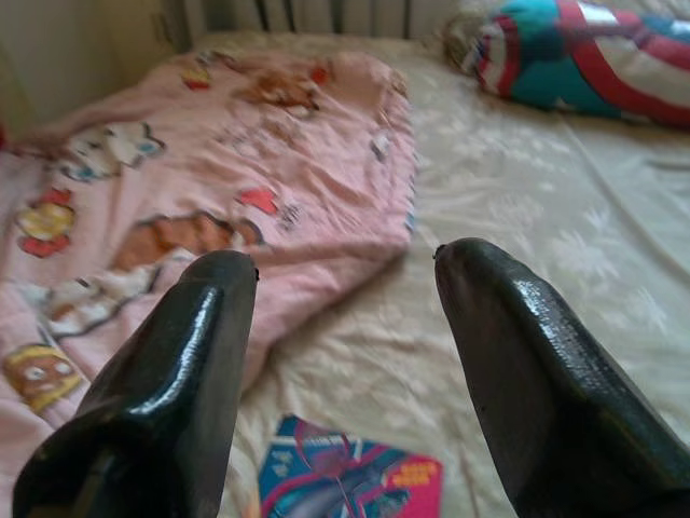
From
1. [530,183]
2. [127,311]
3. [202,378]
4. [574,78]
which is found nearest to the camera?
[202,378]

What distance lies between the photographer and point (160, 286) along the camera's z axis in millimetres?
473

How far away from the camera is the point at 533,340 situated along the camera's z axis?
0.063 m

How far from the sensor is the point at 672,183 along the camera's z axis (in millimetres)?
715

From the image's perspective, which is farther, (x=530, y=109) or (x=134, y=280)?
(x=530, y=109)

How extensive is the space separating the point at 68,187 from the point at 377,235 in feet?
1.503

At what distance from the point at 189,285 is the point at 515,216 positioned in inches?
25.24

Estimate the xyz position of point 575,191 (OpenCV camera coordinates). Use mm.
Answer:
(378, -103, 699)

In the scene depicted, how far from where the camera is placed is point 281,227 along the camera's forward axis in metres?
0.568

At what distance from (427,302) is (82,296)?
0.384 m

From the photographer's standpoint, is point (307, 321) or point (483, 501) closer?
point (483, 501)

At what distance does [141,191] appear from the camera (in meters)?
0.634

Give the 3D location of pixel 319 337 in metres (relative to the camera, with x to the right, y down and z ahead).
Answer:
(-0.026, 0.089, 0.468)

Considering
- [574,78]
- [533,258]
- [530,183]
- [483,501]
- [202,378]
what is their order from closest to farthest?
[202,378]
[483,501]
[533,258]
[530,183]
[574,78]

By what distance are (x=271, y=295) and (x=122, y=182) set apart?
359mm

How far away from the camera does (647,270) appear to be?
563 millimetres

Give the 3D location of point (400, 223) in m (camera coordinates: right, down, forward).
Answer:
(0.078, -0.042, 0.588)

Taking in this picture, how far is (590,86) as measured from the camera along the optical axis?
0.855 meters

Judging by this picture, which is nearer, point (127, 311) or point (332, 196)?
point (127, 311)

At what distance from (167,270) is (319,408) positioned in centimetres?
23.2

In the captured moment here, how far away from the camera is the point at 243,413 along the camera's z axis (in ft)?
1.304

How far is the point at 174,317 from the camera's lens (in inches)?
2.60

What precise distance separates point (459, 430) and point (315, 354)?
0.519 feet
